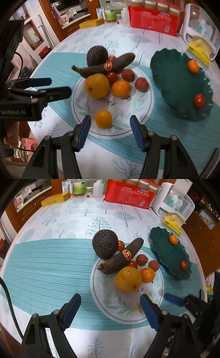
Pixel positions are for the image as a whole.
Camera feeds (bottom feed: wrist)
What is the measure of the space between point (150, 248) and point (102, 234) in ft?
0.576

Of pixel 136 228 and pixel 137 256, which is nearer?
pixel 137 256

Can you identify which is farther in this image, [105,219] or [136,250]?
[105,219]

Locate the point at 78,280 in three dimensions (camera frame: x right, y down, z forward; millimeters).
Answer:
(-69, 19, 177)

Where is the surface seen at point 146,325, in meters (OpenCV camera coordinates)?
(0.089, 0.129, 0.160)

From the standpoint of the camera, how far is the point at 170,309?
18.3 centimetres

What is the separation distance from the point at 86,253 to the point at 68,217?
0.202 m

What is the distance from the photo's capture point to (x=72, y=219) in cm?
25.0

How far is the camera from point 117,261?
168mm

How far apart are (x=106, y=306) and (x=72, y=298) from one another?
9.1 centimetres

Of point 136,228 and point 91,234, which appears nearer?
point 91,234

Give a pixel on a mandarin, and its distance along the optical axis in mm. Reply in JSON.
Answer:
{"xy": [148, 275], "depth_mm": 172}

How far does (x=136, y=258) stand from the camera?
0.207 metres

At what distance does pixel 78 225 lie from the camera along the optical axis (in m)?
0.240

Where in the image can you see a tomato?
(132,264)

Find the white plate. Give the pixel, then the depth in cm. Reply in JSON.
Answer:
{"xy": [123, 315], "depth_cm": 16.4}

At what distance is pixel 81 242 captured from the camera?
8.49 inches

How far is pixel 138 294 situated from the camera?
187 mm

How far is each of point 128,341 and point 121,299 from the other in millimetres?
106

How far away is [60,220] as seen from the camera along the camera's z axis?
0.801 feet
